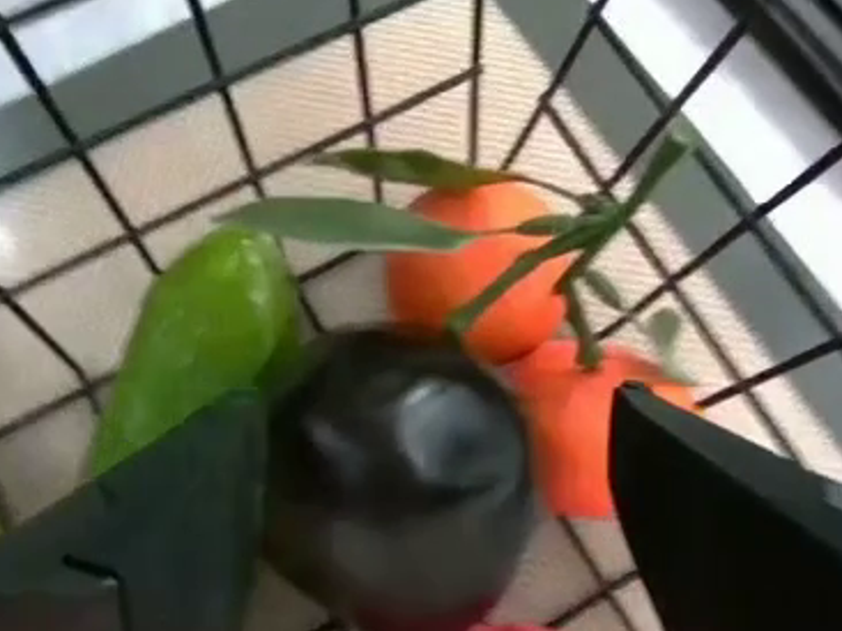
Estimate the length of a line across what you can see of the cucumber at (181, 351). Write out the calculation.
Actual size: about 5.3 cm
Edges: (97, 427), (286, 259)
Size in pixels = sqrt((286 - 97)^2 + (427 - 259)^2) = 253 px
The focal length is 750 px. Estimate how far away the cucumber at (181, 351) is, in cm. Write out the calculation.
Distance from the camera = focal length * actual size / size in pixels = 750 * 5.3 / 253 = 15.7 cm
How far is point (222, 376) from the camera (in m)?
0.150
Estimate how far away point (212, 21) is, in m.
0.218
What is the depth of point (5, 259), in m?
0.194
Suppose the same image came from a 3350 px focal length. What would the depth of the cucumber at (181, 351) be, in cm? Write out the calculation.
Distance from the camera = focal length * actual size / size in pixels = 3350 * 5.3 / 253 = 70.2 cm
